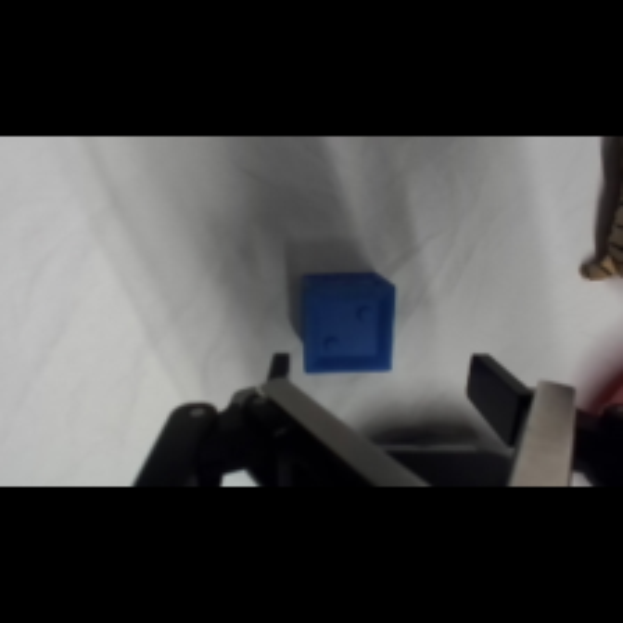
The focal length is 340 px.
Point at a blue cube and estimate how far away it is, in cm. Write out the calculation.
Position in the image: (346, 318)
Endpoints: (304, 322), (393, 322)
Size in the image = 393 - 304 = 89 px
Physical size ≈ 5.6 cm
Distance from the camera = focal length * physical size / size in the image = 340 * 5.6 / 89 = 21.4 cm
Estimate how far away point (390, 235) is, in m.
0.24
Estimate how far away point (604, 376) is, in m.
0.28
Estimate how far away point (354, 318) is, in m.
0.21
